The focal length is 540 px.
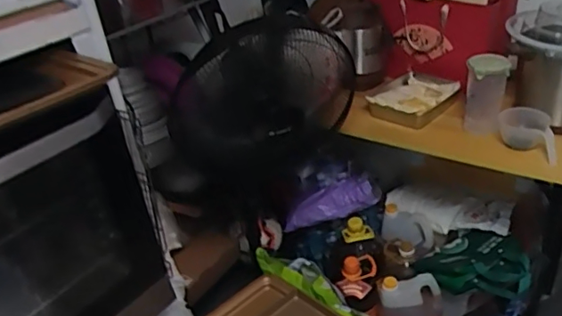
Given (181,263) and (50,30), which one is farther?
(181,263)

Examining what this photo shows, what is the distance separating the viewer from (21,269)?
122.4 centimetres

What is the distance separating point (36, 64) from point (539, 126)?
3.549 ft

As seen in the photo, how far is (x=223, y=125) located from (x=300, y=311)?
502mm

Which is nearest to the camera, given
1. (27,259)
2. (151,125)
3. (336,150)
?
(27,259)

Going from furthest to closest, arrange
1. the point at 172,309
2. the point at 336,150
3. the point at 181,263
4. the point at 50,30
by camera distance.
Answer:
the point at 336,150, the point at 181,263, the point at 172,309, the point at 50,30

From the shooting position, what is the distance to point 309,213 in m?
1.861

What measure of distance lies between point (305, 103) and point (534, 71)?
59.2cm

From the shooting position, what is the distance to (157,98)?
1.556m

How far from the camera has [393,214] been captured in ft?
6.245

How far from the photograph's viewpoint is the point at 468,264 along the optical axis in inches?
61.76

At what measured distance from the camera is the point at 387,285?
1567mm

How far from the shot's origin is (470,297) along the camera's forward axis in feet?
5.346

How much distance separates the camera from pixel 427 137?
145.5 cm

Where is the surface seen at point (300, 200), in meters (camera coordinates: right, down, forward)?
(0.075, 0.158, 1.981)

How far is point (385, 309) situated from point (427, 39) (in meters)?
0.823

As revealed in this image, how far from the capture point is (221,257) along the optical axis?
1754mm

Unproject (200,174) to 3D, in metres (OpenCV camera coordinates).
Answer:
(-0.237, 0.051, 1.671)

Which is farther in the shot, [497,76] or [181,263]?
[181,263]

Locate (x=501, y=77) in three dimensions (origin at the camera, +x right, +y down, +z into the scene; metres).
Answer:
(0.550, -0.199, 1.319)

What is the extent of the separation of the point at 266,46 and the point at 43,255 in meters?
0.665

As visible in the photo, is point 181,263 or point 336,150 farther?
point 336,150

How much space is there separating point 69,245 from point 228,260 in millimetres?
696
